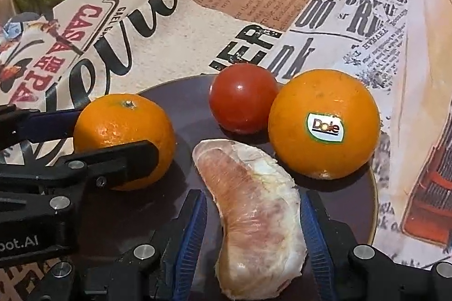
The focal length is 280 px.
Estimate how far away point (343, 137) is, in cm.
13.7
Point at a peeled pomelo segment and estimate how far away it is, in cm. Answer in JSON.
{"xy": [263, 253], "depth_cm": 12.5}
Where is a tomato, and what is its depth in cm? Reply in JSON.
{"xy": [242, 92], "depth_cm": 17.6}
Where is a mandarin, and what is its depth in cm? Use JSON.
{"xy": [323, 129], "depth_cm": 13.8}
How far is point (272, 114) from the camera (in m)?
0.164
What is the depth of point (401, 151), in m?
0.177
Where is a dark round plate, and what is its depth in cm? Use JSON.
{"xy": [118, 220], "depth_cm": 15.3}
